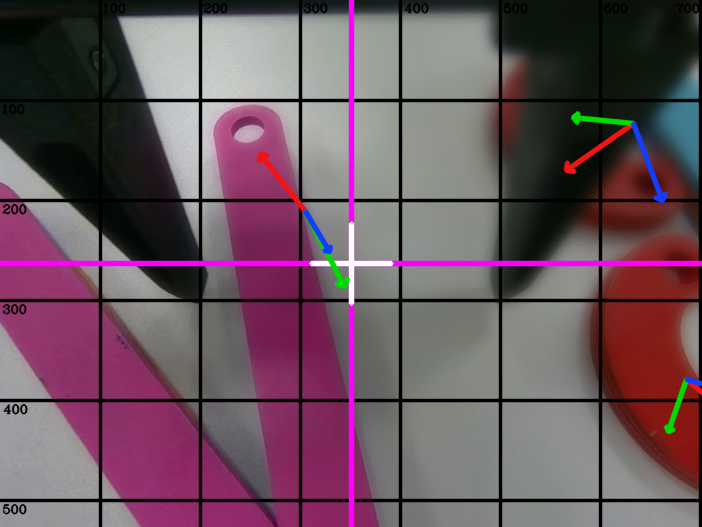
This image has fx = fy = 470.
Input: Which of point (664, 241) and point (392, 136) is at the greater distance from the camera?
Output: point (392, 136)
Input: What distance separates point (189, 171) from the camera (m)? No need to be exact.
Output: 0.15 m
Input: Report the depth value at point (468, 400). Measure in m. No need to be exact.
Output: 0.12 m
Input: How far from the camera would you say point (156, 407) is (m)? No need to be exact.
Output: 0.11 m
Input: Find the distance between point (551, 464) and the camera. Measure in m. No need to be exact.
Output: 0.11 m
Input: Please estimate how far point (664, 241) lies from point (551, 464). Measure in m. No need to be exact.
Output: 0.07 m
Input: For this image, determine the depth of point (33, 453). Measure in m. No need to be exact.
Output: 0.12 m
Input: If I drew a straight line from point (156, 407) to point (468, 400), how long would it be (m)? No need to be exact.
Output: 0.07 m
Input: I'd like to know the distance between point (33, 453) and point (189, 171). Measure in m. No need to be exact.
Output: 0.08 m
